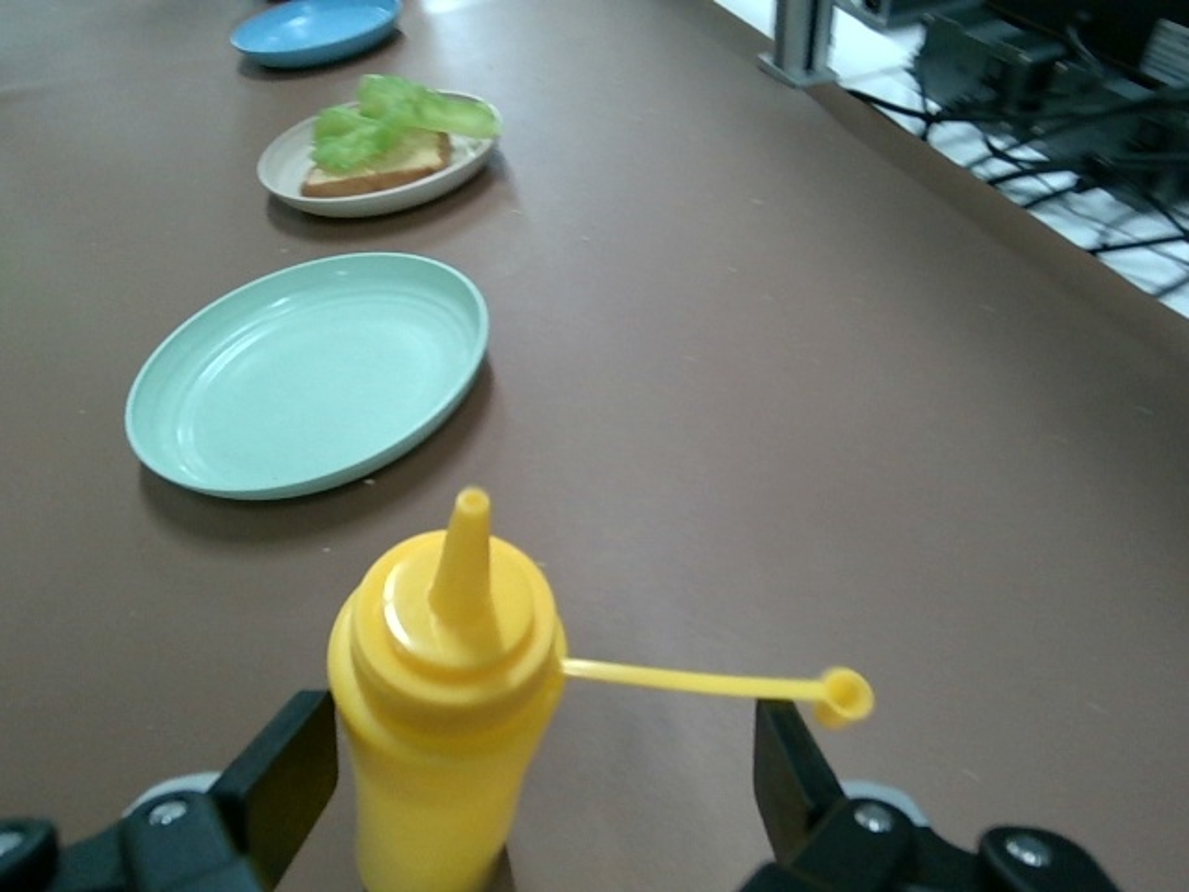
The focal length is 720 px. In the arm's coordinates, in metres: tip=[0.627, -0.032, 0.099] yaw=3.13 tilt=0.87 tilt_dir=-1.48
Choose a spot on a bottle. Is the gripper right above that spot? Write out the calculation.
Bottle: pixel (448, 640)
Spot straight below the gripper: (552, 710)
Gap right in the picture ≈ -0.013 m
Gap up in the picture ≈ -0.001 m
Picture right, in the arm's axes = (cos(yaw), sin(yaw)) = (cos(3.13), sin(3.13)) = (-1.000, 0.012)
Picture up, in the arm's axes = (-sin(yaw), cos(yaw)) = (-0.012, -1.000)
Move = gap right × picture right + gap up × picture up = -0.013 × (-1.000, 0.012) + (-0.001) × (-0.012, -1.000) = (0.013, 0.001) m
Target = tip + move = (0.627, -0.032) + (0.013, 0.001) = (0.640, -0.031) m
Distance to move = √(0.013² + 0.001²) = 0.013 m
Lined up (within 0.02 m)? 0.013 < 0.02, so yes
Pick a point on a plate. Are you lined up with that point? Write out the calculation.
Plate: pixel (316, 372)
Spot straight below the gripper: (552, 710)
Gap right in the picture ≈ -0.163 m
Gap up in the picture ≈ 0.250 m
Picture right, in the arm's axes = (cos(yaw), sin(yaw)) = (cos(3.13), sin(3.13)) = (-1.000, 0.012)
Picture up, in the arm's axes = (-sin(yaw), cos(yaw)) = (-0.012, -1.000)
Move = gap right × picture right + gap up × picture up = -0.163 × (-1.000, 0.012) + 0.250 × (-0.012, -1.000) = (0.160, -0.252) m
Target = tip + move = (0.627, -0.032) + (0.160, -0.252) = (0.787, -0.284) m
Distance to move = √(0.160² + (-0.252)²) = 0.299 m
Lined up (within 0.02 m)? 0.299 ≥ 0.02, so no
